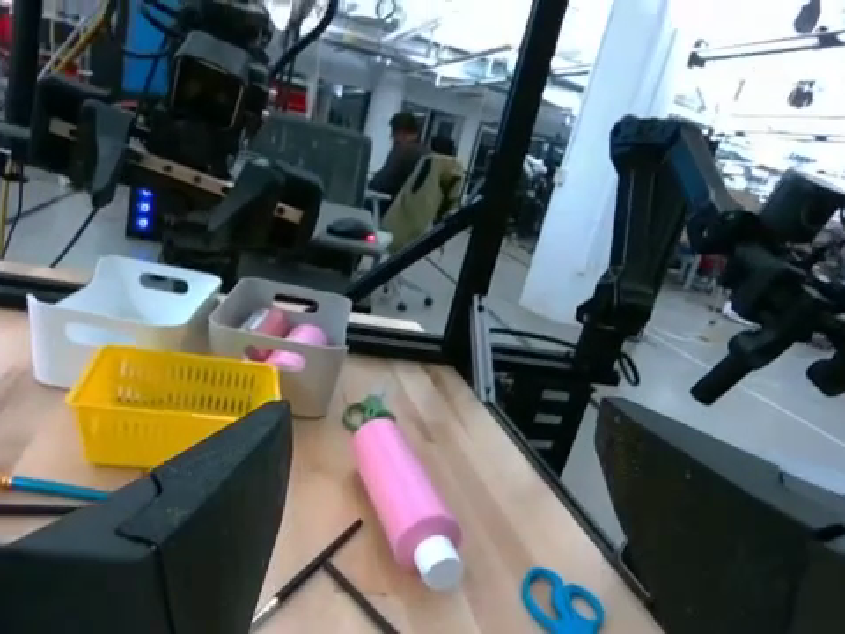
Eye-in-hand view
Prompt: What's the approach distance from the fingertips to the pink paint bottle at (418, 520)?
Response: 21.0 cm

Prompt: I'd like to know the vertical offset, gripper frame, from my fingers' line to the pink paint bottle at (418, 520).
Response: down 19.3 cm

